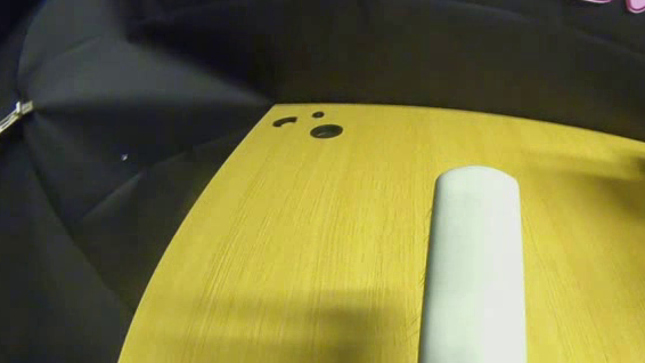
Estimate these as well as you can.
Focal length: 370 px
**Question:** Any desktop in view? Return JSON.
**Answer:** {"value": true}

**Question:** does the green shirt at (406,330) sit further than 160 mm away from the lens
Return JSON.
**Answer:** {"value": null}

